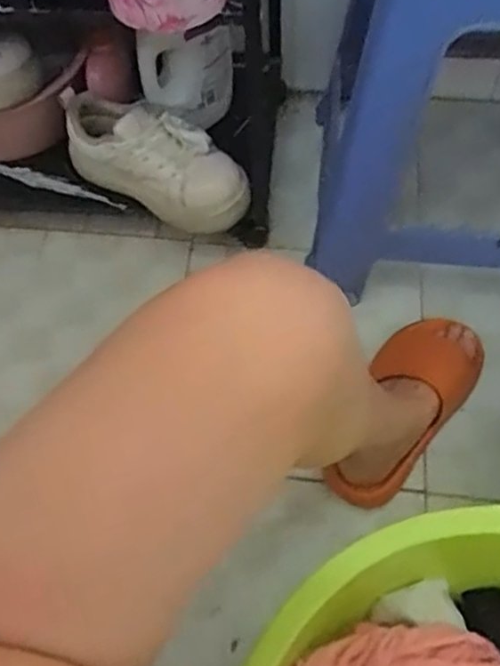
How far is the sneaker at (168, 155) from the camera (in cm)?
84.5
